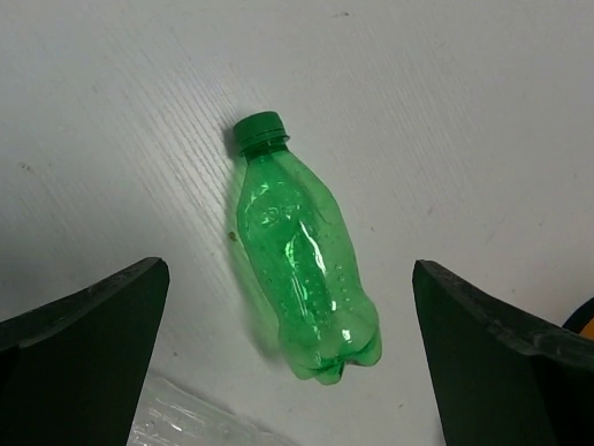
Query: If I'm looking through this camera, how far away is the spot at (138,423) (inches)?
Result: Around 10.7 inches
Query: Which is at less depth: the spot at (327,395) or the spot at (31,87)?
Result: The spot at (31,87)
Query: delta depth the spot at (419,243) vs the spot at (4,273) (inches)?
Result: Around 3.9 inches
